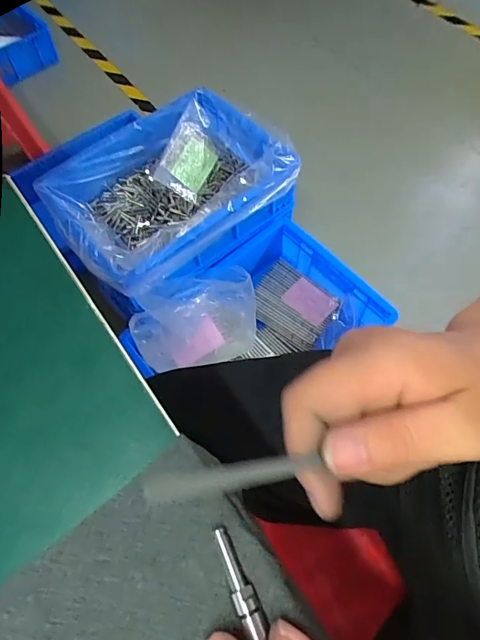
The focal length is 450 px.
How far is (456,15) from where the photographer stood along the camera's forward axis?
1.455m

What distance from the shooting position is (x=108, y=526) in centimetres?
16.3

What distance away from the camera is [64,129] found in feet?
4.848

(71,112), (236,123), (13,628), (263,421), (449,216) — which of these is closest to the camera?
(13,628)

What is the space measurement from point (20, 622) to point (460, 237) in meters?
1.418

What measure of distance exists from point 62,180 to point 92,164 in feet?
0.203

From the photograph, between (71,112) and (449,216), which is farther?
(71,112)

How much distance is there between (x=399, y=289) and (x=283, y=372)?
4.058 feet

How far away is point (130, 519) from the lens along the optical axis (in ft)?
0.540

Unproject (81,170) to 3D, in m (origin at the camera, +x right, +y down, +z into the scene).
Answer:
(-0.286, -0.269, 0.811)

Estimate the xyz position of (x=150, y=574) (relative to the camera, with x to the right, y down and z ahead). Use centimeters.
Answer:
(-3.1, 8.8, 15.6)

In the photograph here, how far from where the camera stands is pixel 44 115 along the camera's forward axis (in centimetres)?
143.4

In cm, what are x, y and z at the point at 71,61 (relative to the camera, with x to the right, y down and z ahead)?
(-47.6, -73.1, 126.9)

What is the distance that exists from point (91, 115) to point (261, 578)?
60.87 inches

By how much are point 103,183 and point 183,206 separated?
0.165 m

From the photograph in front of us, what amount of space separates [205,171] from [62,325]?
39.2 cm

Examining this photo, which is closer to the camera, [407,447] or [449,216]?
[407,447]

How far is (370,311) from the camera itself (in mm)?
807

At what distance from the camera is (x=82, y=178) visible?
81.8cm

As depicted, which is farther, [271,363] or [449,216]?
[449,216]

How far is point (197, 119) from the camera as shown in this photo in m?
0.840

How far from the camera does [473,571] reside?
0.237 m

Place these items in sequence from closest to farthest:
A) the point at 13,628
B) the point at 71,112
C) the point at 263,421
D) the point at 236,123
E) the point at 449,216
the point at 13,628 → the point at 263,421 → the point at 236,123 → the point at 449,216 → the point at 71,112
